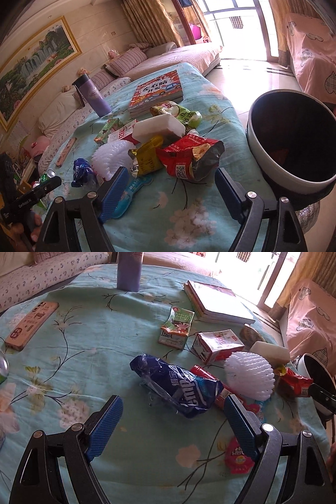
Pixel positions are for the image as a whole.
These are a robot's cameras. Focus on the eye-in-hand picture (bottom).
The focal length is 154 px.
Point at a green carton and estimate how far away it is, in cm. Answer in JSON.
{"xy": [177, 329], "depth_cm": 25.1}
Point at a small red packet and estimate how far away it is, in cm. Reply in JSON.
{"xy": [238, 456], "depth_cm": 13.1}
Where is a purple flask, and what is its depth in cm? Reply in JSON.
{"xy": [131, 257], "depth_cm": 28.9}
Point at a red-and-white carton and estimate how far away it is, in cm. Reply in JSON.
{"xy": [217, 344], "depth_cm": 24.6}
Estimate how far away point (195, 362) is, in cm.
24.7
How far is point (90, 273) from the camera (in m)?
0.419
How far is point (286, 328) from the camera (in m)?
1.329
